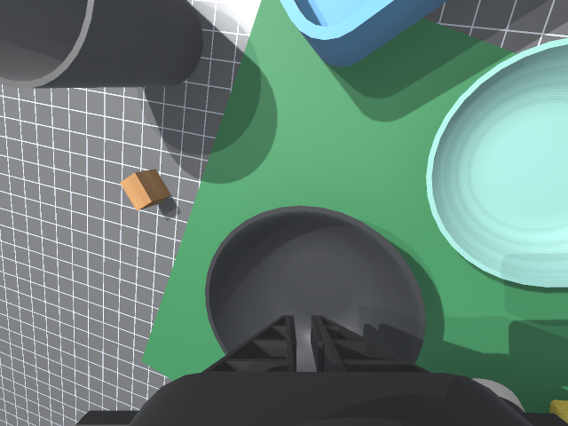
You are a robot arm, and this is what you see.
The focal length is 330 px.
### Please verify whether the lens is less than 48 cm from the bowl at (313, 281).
Yes

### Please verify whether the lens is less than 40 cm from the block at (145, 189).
Yes

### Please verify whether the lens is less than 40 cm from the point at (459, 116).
Yes

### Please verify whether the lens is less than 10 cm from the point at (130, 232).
No

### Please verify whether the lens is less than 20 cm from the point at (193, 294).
No

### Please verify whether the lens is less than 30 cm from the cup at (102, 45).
Yes

